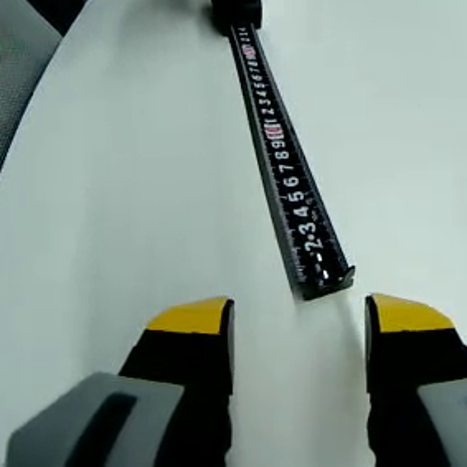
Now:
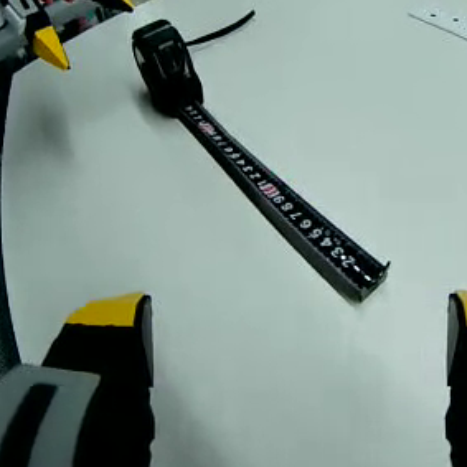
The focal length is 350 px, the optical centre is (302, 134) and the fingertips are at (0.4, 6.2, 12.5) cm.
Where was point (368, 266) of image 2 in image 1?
[332, 261]
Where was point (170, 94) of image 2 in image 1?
[227, 11]
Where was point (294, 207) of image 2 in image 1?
[289, 158]
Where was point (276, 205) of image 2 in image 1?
[270, 149]
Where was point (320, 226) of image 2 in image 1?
[305, 191]
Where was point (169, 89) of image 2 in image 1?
[225, 5]
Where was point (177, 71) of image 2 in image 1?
out of view
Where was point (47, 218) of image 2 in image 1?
[71, 106]
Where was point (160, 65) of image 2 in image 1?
out of view
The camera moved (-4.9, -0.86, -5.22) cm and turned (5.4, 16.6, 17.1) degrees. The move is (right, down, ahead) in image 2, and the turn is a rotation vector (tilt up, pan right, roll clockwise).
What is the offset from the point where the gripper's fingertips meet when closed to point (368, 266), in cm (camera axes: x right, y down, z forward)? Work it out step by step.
In image 1: (332, 261)
Lens distortion: large, but it has little effect on this depth
Without the rotation = (332, 261) rotated by (-5.4, -16.6, -17.1) degrees = (273, 300)
Parallax in x = 273 - 368 = -95 px
Pixels from centre = 273 - 302 = -29 px
Depth = (focal length · move right - pixels from centre · move ahead) / parallax = (350 · (-4.9) - (-29) · (-5.22)) / (-95) = (-1715 - 151.38) / (-95) = -1866.38 / (-95) = 19.6 cm
Right of the camera ≈ 3.9 cm
Down from the camera ≈ 7.9 cm
Offset = (right, down, depth) - fingertips = (3.9, 7.9, 19.6) - (0.4, 6.2, 12.5) = (3.5, 1.7, 7.1) cm
Is that point where the fingertips would close? no
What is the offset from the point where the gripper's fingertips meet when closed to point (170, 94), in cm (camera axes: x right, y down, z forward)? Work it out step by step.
In image 1: (227, 11)
Lens distortion: small
Without the rotation = (227, 11) rotated by (-5.4, -16.6, -17.1) degrees = (82, 80)
Parallax in x = 82 - 170 = -88 px
Pixels from centre = 82 - 302 = -220 px
Depth = (focal length · move right - pixels from centre · move ahead) / parallax = (350 · (-4.9) - (-220) · (-5.22)) / (-88) = (-1715 - 1148.4) / (-88) = -2863.4 / (-88) = 32.5 cm
Right of the camera ≈ -13.0 cm
Down from the camera ≈ -3.9 cm
Offset = (right, down, depth) - fingertips = (-13.0, -3.9, 32.5) - (0.4, 6.2, 12.5) = (-13.4, -10.1, 20.0) cm
Is that point where the fingertips would close? no
